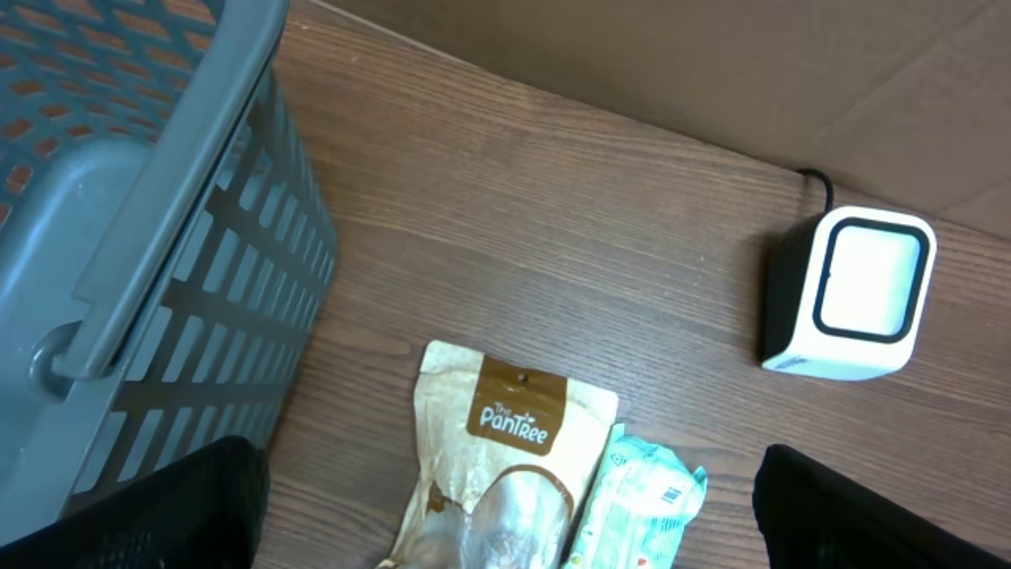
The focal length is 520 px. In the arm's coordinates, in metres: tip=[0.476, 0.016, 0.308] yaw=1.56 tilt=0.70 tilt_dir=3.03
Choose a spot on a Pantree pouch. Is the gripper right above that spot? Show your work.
Pantree pouch: pixel (506, 443)
Spot straight below the gripper: (470, 427)
Gap right in the picture ≈ 0.025 m
Gap up in the picture ≈ -0.011 m
Picture right, in the arm's axes = (cos(yaw), sin(yaw)) = (cos(1.56), sin(1.56)) = (0.011, 1.000)
Picture up, in the arm's axes = (-sin(yaw), cos(yaw)) = (-1.000, 0.011)
Move = gap right × picture right + gap up × picture up = 0.025 × (0.011, 1.000) + (-0.011) × (-1.000, 0.011) = (0.011, 0.025) m
New position = tip + move = (0.476, 0.016) + (0.011, 0.025) = (0.487, 0.041) m
Distance to move = √(0.011² + 0.025²) = 0.027 m
Lined up (within 0.02 m)? 0.027 ≥ 0.02, so no
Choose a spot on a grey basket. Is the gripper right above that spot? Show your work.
Grey basket: pixel (128, 206)
Spot straight below the gripper: (470, 427)
Gap right in the picture ≈ -0.108 m
Gap up in the picture ≈ 0.067 m
Picture right, in the arm's axes = (cos(yaw), sin(yaw)) = (cos(1.56), sin(1.56)) = (0.011, 1.000)
Picture up, in the arm's axes = (-sin(yaw), cos(yaw)) = (-1.000, 0.011)
Move = gap right × picture right + gap up × picture up = -0.108 × (0.011, 1.000) + 0.067 × (-1.000, 0.011) = (-0.068, -0.107) m
New position = tip + move = (0.476, 0.016) + (-0.068, -0.107) = (0.408, -0.091) m
Distance to move = √((-0.068)² + (-0.107)²) = 0.127 m
Lined up (within 0.02 m)? 0.127 ≥ 0.02, so no
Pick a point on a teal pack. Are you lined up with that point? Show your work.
Teal pack: pixel (642, 498)
Spot straight below the gripper: (470, 427)
Gap right in the picture ≈ 0.126 m
Gap up in the picture ≈ -0.050 m
Picture right, in the arm's axes = (cos(yaw), sin(yaw)) = (cos(1.56), sin(1.56)) = (0.011, 1.000)
Picture up, in the arm's axes = (-sin(yaw), cos(yaw)) = (-1.000, 0.011)
Move = gap right × picture right + gap up × picture up = 0.126 × (0.011, 1.000) + (-0.050) × (-1.000, 0.011) = (0.051, 0.125) m
New position = tip + move = (0.476, 0.016) + (0.051, 0.125) = (0.527, 0.141) m
Distance to move = √(0.051² + 0.125²) = 0.135 m
Lined up (within 0.02 m)? 0.135 ≥ 0.02, so no
